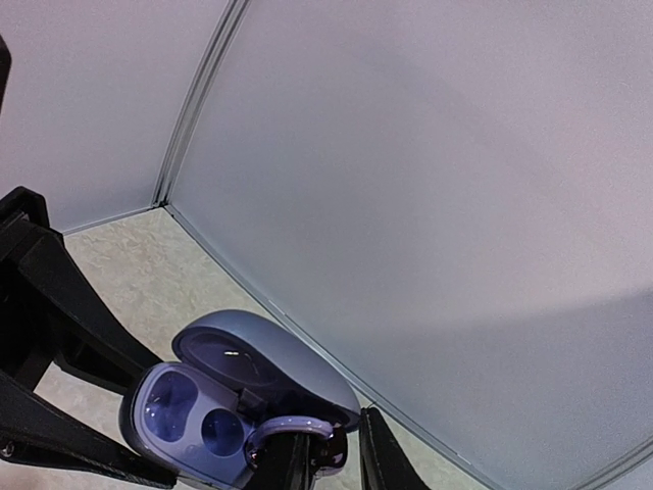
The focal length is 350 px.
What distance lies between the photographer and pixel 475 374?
0.560m

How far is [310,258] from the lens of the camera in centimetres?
64.5

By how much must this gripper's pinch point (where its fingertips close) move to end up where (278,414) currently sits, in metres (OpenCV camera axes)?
(-0.015, -0.004, -0.004)

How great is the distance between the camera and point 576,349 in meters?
0.464

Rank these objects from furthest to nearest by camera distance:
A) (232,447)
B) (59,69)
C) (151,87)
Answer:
(151,87) > (59,69) > (232,447)

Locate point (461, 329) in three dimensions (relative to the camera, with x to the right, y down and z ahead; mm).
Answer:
(227, 145, 550)

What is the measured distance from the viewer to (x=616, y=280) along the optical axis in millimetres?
409

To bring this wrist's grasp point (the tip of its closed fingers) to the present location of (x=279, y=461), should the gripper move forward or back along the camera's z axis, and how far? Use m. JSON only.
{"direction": "back", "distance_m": 0.029}

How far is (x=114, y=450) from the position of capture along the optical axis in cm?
7.0

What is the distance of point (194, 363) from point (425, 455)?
656 mm

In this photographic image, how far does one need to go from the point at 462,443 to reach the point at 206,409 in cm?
72.3

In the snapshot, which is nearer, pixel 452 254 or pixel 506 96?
pixel 506 96

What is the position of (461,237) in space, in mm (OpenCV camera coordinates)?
(206, -10, 511)

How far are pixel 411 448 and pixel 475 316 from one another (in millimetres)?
284

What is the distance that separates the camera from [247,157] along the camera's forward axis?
0.646 m

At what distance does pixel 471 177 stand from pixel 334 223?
24.5 cm

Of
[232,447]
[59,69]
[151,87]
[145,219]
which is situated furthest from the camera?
[145,219]

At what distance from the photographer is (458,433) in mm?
608

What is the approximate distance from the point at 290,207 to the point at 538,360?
52.4 cm

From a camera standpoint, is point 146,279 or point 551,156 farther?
point 146,279

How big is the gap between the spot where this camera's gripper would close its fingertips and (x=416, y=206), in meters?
0.471

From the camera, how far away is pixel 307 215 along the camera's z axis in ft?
2.040

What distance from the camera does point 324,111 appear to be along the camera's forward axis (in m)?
0.552

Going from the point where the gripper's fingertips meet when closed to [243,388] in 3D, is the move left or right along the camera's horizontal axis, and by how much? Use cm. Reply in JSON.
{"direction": "left", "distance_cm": 2.4}

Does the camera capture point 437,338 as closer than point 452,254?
No

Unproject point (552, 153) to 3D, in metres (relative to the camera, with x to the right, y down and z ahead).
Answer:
(0.320, -0.128, 0.414)

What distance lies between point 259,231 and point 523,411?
0.628 m
